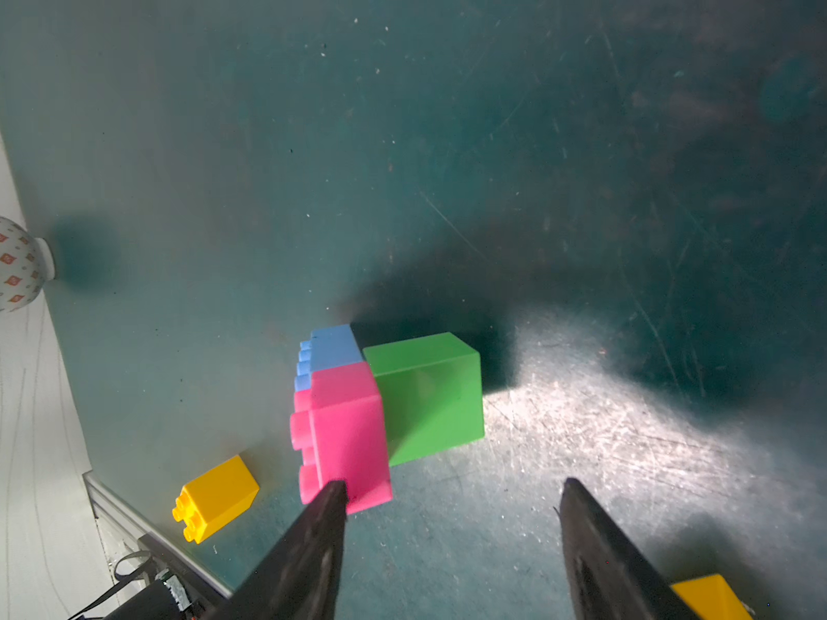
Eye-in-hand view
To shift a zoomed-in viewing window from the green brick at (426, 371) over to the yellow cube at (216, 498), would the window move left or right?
Left
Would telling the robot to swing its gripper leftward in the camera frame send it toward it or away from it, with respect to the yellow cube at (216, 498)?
Toward it
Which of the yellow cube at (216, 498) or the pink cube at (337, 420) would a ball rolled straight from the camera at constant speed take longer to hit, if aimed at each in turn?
The yellow cube
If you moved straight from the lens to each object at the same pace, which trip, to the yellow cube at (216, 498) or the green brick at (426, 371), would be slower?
The yellow cube
